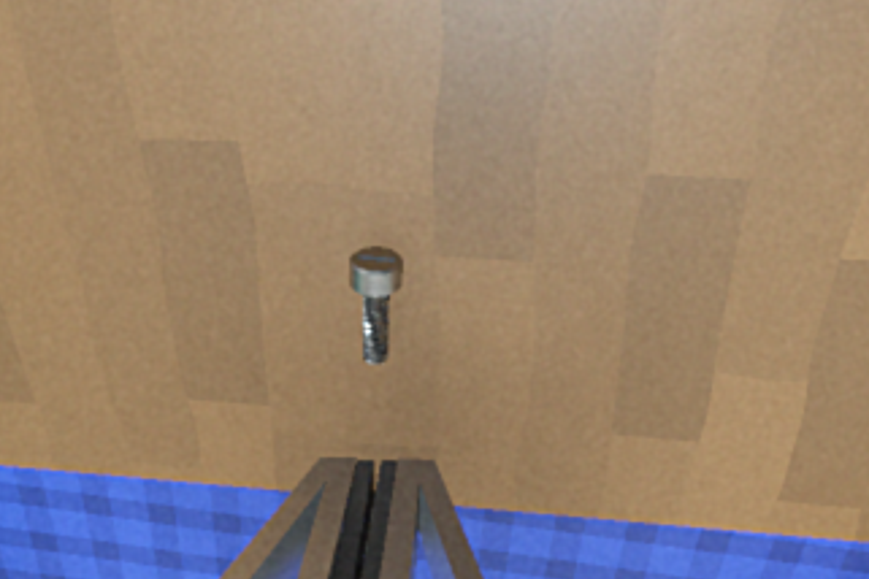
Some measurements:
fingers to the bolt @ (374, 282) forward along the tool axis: 6.4 centimeters
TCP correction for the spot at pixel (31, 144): left by 8.2 centimeters, up by 2.5 centimeters
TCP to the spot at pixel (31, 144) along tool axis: 7.9 centimeters
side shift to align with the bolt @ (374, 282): left by 0.7 centimeters
